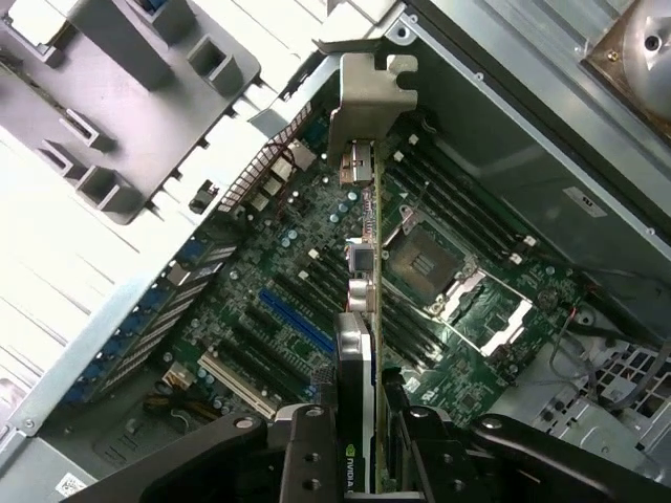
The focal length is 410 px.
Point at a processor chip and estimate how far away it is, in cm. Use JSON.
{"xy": [420, 262], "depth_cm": 38.6}
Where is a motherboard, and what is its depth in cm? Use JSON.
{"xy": [474, 303], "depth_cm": 39.0}
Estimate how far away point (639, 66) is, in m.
0.39
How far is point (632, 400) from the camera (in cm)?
32.4
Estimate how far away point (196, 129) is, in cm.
39.2
